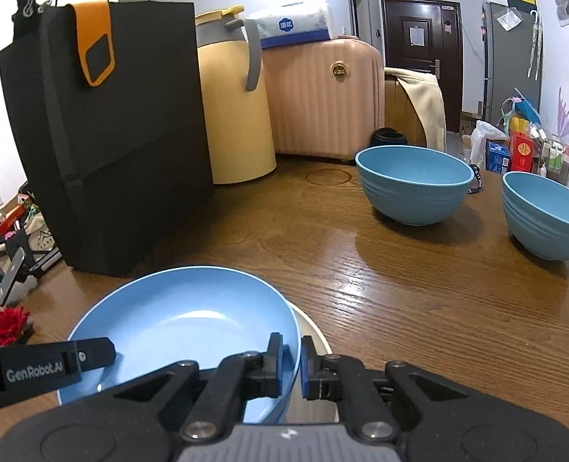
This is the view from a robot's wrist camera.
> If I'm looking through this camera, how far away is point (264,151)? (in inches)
20.3 inches
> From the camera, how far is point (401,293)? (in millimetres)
252 millimetres
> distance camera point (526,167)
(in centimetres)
132.7 centimetres
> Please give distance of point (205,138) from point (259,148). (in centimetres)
9.5 centimetres
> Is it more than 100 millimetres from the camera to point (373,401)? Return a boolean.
false
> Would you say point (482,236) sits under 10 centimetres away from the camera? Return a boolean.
false
